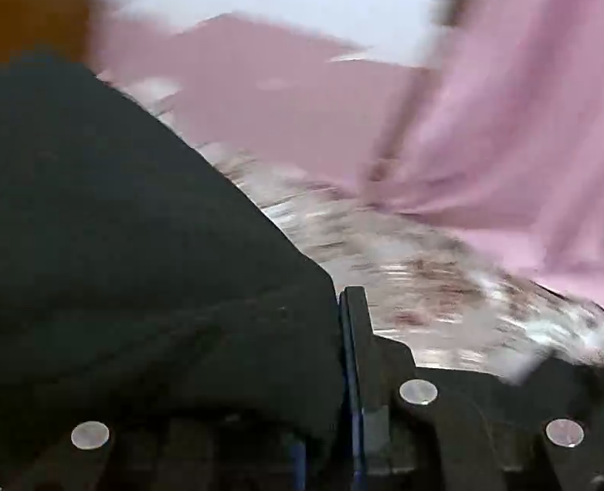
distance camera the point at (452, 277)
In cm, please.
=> I'd estimate 79.3 cm.
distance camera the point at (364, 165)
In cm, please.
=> I'd estimate 111.5 cm.
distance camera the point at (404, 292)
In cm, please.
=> I'd estimate 69.9 cm.
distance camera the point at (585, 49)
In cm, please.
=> I'd estimate 82.8 cm.
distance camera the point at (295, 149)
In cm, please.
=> I'd estimate 114.7 cm.
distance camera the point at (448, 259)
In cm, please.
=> I'd estimate 83.6 cm.
